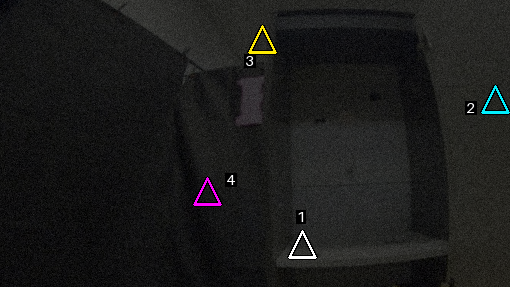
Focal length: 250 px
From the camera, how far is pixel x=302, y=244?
Approx. 57.7 cm
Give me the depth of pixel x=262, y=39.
Approx. 280.3 cm
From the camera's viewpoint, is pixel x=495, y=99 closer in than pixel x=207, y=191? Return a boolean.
True
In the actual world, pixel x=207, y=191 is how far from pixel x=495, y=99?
Approx. 113.9 cm
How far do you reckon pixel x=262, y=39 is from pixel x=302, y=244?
Approx. 283.1 cm
